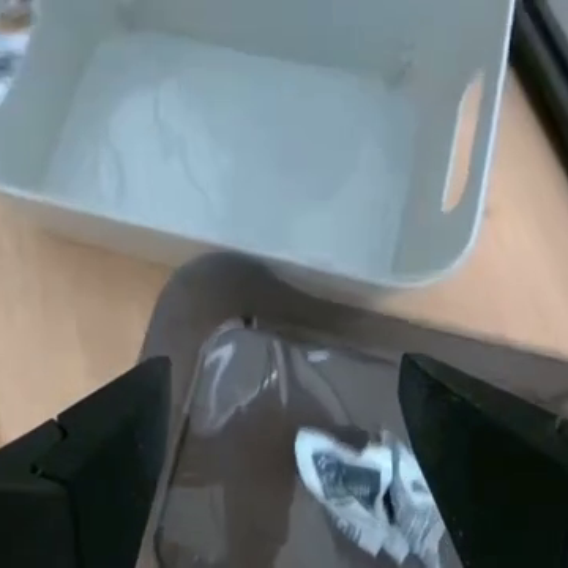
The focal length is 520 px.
the pale grey tray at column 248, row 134 separation from fingertips (inches) = 7.2
